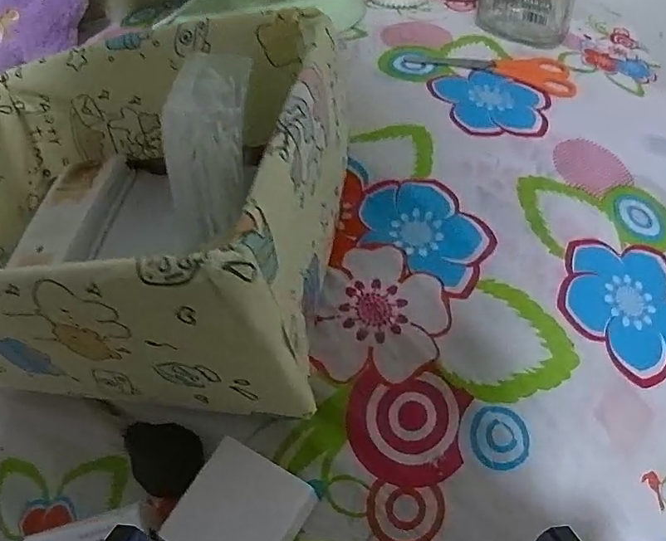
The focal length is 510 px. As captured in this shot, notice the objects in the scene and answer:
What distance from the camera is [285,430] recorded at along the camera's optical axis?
7.75 inches

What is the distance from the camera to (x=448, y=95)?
33.3 cm

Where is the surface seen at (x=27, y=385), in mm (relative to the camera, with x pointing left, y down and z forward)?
(141, 45, 201)

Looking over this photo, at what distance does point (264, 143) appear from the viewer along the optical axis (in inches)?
10.44

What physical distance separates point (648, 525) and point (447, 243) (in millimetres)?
161

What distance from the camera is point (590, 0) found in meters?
0.46

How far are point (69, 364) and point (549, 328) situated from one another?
0.20 meters

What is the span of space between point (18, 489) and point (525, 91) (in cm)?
39.2

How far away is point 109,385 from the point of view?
183 mm

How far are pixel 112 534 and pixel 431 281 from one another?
17.9 cm

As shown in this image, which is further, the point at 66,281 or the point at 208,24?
the point at 208,24

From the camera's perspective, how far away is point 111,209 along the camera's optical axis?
0.27 meters

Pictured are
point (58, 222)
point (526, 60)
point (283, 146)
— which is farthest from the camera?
point (526, 60)

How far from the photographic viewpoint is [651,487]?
168mm

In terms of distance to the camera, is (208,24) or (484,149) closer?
(208,24)

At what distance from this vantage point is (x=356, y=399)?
204mm

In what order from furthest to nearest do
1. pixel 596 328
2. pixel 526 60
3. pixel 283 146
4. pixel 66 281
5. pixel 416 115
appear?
pixel 526 60
pixel 416 115
pixel 596 328
pixel 283 146
pixel 66 281

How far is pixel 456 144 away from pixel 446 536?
0.22 metres

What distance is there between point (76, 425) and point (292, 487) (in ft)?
0.37

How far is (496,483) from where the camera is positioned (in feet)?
0.58

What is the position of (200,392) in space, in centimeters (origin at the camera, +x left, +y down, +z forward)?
(4.8, 4.3, 17.6)

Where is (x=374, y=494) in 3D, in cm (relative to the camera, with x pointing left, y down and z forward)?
(-1.6, 8.4, 17.9)

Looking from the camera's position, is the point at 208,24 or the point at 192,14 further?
the point at 192,14
